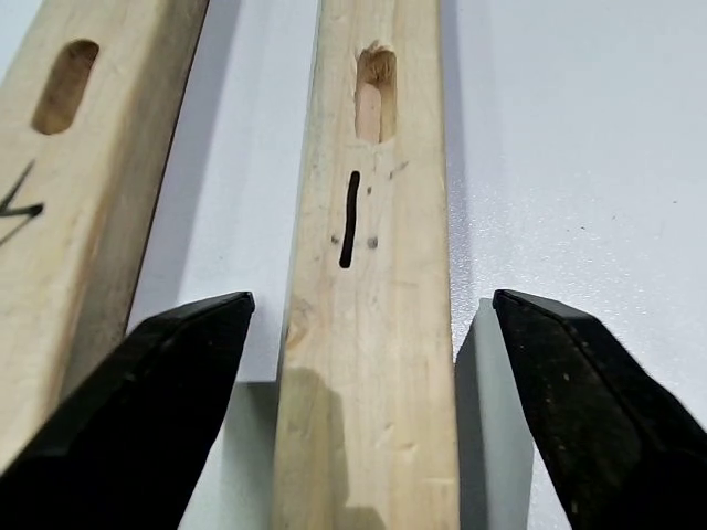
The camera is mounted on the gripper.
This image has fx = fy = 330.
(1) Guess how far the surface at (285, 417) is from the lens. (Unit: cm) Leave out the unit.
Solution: 7.5
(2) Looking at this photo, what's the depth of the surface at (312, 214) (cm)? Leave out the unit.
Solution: 8.9
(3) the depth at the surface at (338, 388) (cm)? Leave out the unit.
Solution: 7.7
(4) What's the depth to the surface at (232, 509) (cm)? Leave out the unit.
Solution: 9.5
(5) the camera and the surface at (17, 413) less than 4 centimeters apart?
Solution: No.
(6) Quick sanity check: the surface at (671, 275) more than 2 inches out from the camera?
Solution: Yes.
